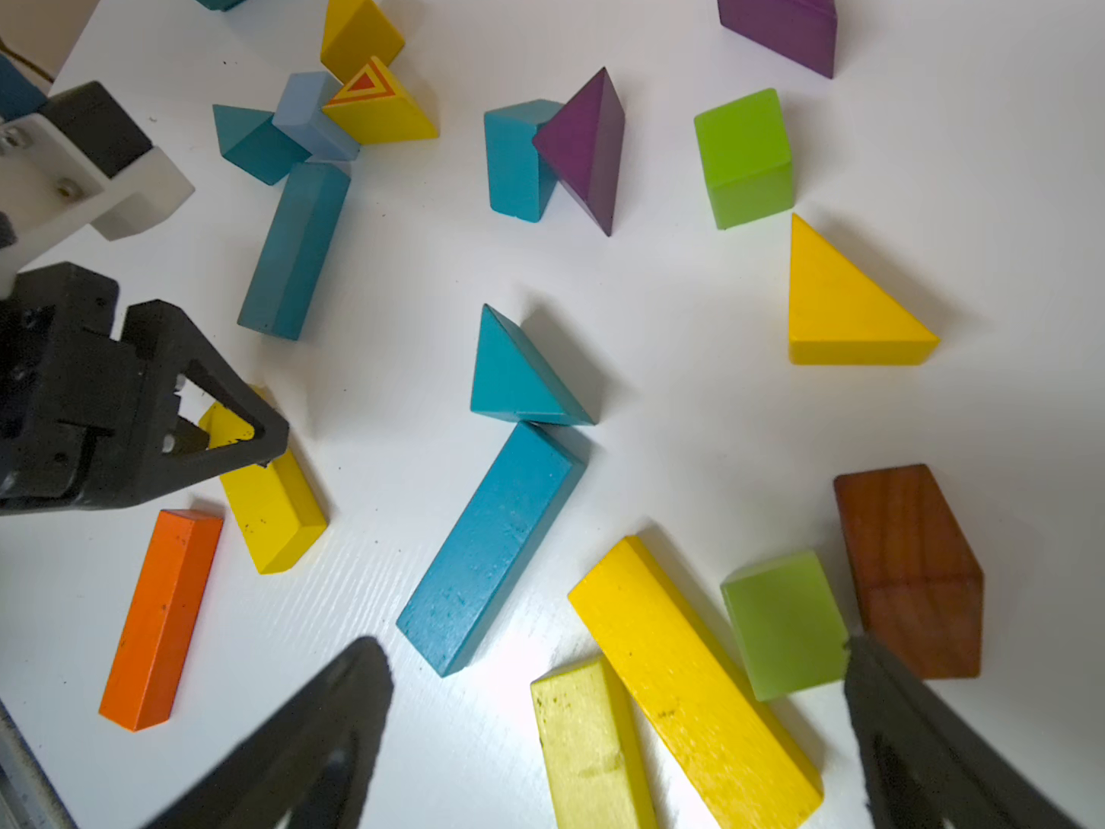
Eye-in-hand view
the green cube est. width - 1 in.
distance the green cube at column 788, row 625 to the orange bar at column 163, row 617 - 11 in.
measured depth of the orange bar - 10 in.
